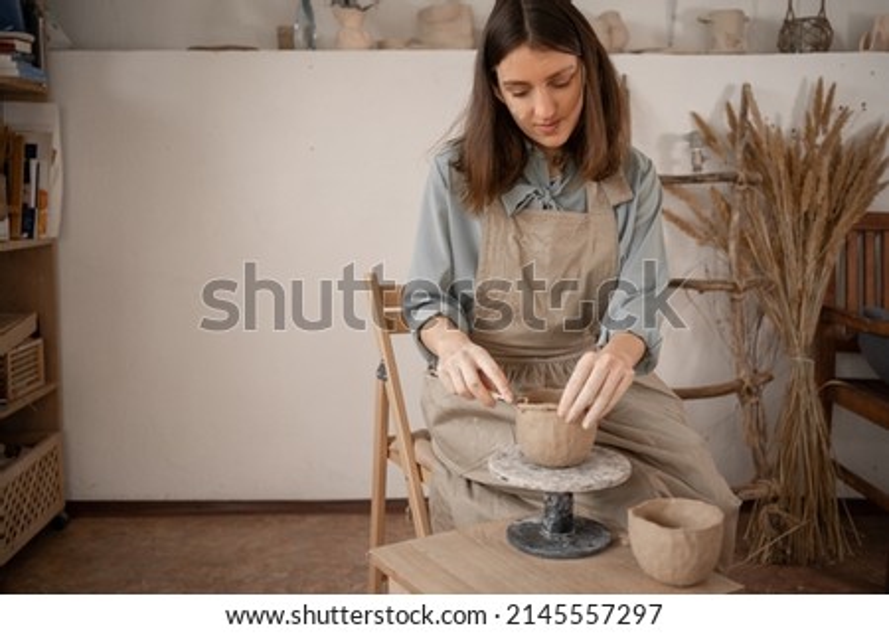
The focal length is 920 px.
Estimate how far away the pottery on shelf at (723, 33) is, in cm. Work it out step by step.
Edges: (697, 18), (748, 18)
Actual size ≈ 14.0 cm
Size in pixels = 748 - 697 = 51 px
Depth = focal length · actual size / size in pixels = 920 · 14.0 / 51 = 252.5 cm
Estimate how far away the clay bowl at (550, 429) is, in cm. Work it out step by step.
Edges: (514, 428), (597, 428)
Actual size ≈ 9.5 cm
Size in pixels = 597 - 514 = 83 px
Depth = focal length · actual size / size in pixels = 920 · 9.5 / 83 = 105.3 cm
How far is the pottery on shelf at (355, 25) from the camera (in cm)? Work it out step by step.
Edges: (352, 7), (352, 50)
Actual size ≈ 11.5 cm
Size in pixels = 50 - 7 = 43 px
Depth = focal length · actual size / size in pixels = 920 · 11.5 / 43 = 246.0 cm
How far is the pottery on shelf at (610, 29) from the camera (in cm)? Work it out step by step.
Edges: (602, 12), (623, 51)
Actual size ≈ 12.1 cm
Size in pixels = √((623 - 602)² + (51 - 12)²) = 44 px
Depth = focal length · actual size / size in pixels = 920 · 12.1 / 44 = 253.0 cm
